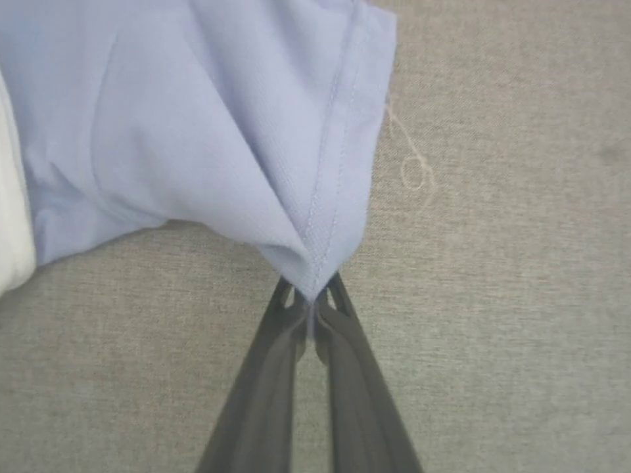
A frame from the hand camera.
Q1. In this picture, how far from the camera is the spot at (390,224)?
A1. 0.13m

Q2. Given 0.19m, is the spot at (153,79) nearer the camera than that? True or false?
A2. true

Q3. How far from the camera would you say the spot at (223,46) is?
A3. 0.11m

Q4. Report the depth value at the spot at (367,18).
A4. 0.12m

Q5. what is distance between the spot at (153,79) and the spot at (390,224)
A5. 0.10m

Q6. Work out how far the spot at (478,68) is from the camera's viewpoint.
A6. 0.15m

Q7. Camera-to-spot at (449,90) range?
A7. 0.15m

